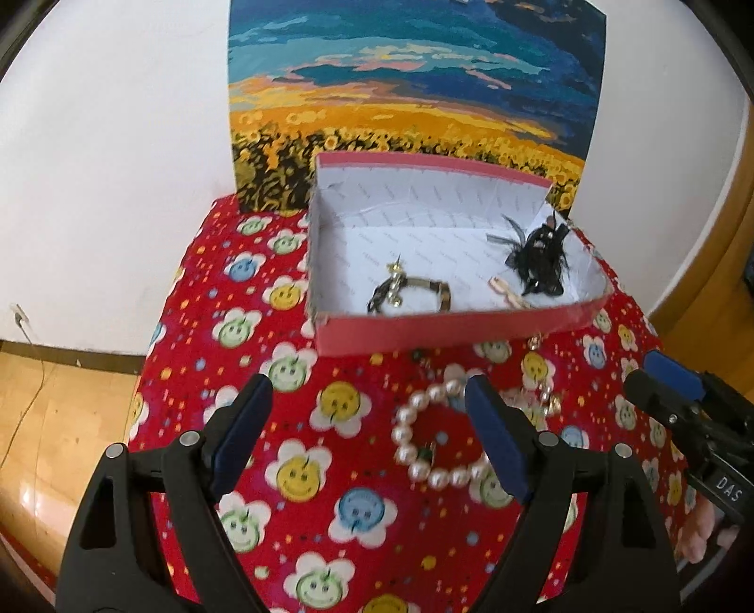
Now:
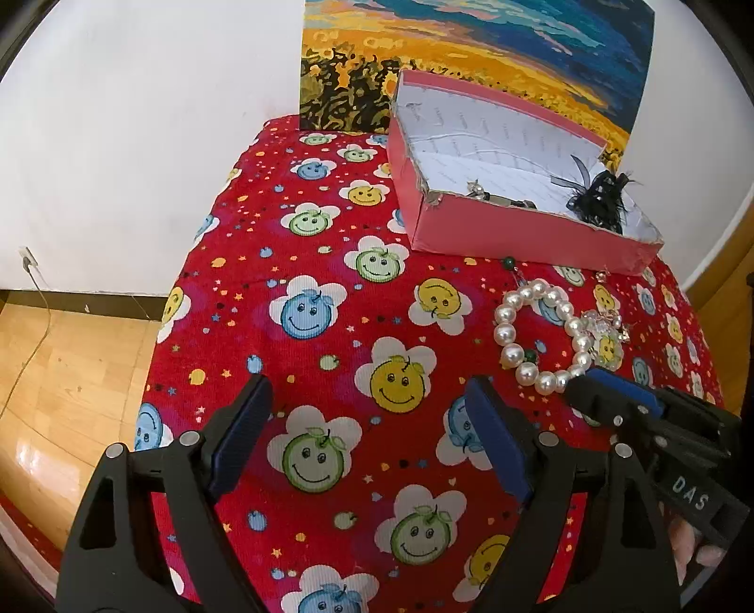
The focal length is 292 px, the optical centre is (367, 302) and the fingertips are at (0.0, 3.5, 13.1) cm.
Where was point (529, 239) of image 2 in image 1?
[434, 334]
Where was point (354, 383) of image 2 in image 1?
[265, 477]
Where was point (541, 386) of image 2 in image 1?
[432, 483]
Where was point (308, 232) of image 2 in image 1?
[233, 342]
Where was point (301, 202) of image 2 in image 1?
[230, 308]
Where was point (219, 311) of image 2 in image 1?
[169, 418]
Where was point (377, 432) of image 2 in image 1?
[282, 514]
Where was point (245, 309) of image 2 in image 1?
[186, 416]
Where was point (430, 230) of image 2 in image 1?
[328, 342]
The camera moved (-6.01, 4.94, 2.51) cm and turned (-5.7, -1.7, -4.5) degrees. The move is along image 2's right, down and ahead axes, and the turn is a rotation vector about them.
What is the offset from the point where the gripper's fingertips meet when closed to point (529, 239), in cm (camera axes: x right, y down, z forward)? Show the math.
Same point in image 1: (434, 334)
Lens distortion: too large to triangulate
Depth by eye ≈ 17.6 cm
Right of the camera ≈ 11.2 cm
Down from the camera ≈ -4.3 cm
From the fingertips = (right, down, depth) - fingertips = (11.2, -4.3, 17.6) - (0.0, 3.5, 13.1) = (11.2, -7.8, 4.5) cm
Would the fingertips close on that exact spot? no
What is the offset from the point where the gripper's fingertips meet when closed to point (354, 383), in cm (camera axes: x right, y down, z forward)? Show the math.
Same point in image 1: (265, 477)
Lens distortion: too large to triangulate
Depth by eye ≈ 13.5 cm
Right of the camera ≈ -0.6 cm
Down from the camera ≈ 3.9 cm
From the fingertips = (right, down, depth) - fingertips = (-0.6, 3.9, 13.5) - (0.0, 3.5, 13.1) = (-0.6, 0.4, 0.4) cm
Would the fingertips close on that exact spot? yes
